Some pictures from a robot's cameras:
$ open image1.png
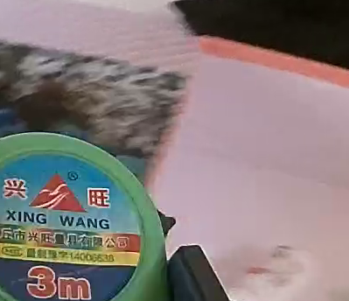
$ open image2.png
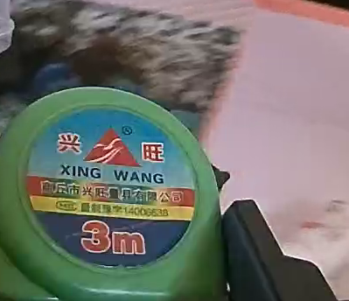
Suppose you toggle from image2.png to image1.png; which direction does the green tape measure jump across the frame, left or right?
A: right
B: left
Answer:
B: left
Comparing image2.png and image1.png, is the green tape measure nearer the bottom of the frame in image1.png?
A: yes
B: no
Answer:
A: yes
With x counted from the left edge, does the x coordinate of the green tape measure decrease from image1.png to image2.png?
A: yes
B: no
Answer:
B: no
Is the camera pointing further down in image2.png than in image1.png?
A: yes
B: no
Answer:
A: yes
